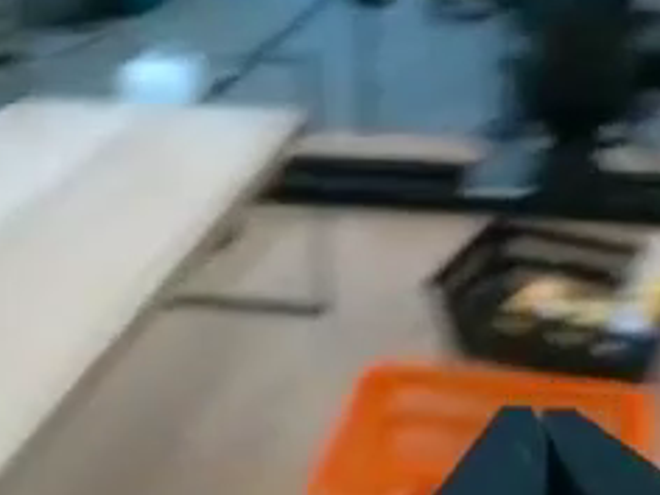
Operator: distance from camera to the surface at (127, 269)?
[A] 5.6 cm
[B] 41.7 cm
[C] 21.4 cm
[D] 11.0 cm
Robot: [B] 41.7 cm
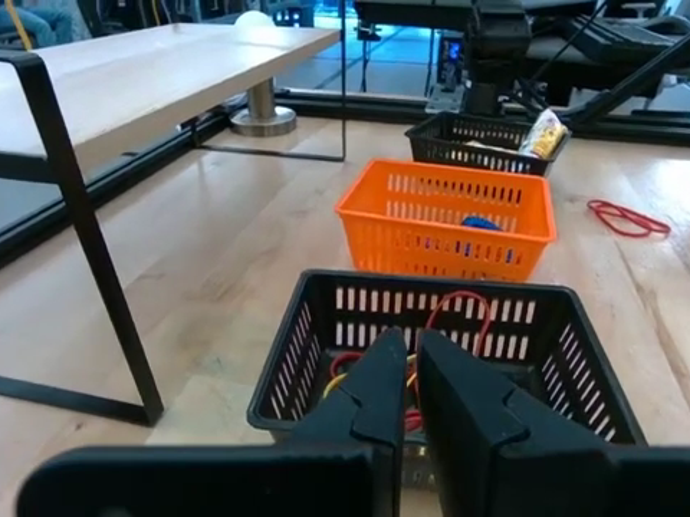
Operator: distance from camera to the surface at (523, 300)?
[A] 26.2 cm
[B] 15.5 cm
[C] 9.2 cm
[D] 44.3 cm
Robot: [A] 26.2 cm
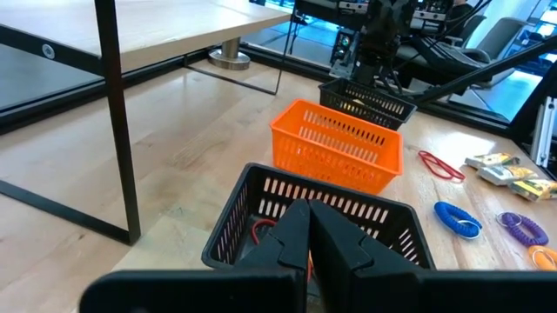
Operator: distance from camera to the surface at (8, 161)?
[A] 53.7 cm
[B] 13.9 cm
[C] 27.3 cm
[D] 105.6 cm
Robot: [C] 27.3 cm
